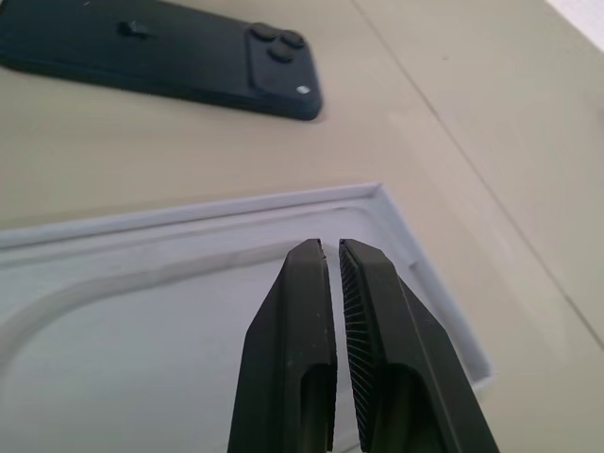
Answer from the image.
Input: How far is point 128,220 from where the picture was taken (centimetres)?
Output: 13.0 centimetres
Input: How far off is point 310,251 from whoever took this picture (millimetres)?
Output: 85 millimetres
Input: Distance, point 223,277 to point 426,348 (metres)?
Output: 0.087 metres
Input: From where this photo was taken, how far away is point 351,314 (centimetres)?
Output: 7.4 centimetres
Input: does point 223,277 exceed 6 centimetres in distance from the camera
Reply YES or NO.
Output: YES
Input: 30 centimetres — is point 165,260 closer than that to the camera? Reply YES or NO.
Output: YES
